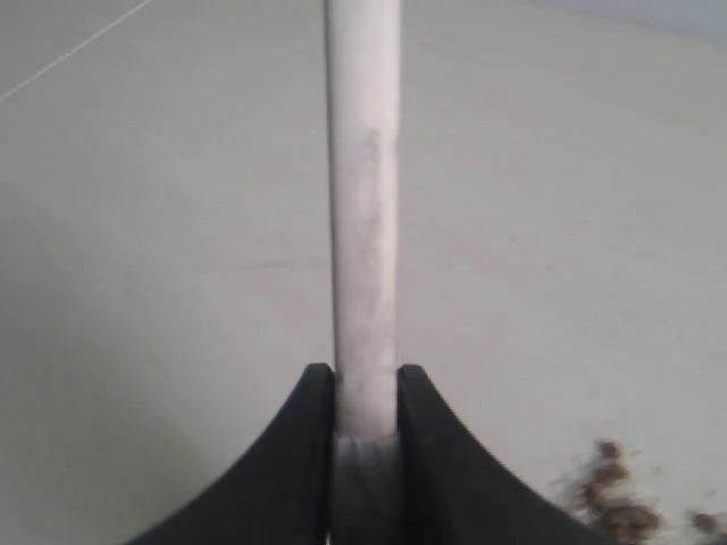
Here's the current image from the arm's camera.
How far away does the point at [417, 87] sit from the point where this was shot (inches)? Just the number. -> 17.9
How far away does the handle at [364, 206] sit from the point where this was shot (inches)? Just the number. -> 3.2
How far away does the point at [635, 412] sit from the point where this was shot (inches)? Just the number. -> 10.8
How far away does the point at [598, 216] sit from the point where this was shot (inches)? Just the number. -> 13.8
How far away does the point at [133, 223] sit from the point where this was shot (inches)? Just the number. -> 16.1
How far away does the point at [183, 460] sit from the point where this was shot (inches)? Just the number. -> 11.6
